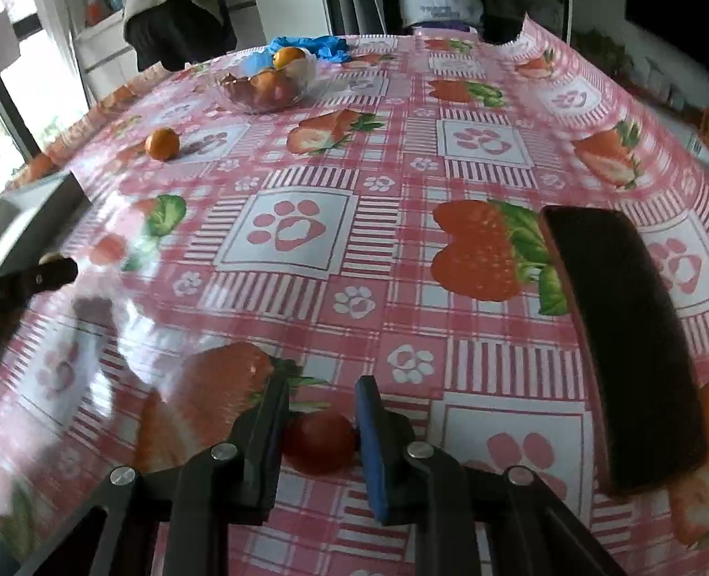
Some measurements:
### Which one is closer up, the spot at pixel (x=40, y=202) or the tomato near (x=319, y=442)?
the tomato near (x=319, y=442)

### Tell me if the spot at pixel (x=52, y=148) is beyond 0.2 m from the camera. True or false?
true

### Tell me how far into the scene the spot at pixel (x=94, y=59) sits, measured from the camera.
1.064 m

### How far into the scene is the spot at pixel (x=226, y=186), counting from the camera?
0.232 m

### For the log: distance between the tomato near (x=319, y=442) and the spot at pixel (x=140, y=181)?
0.295 m

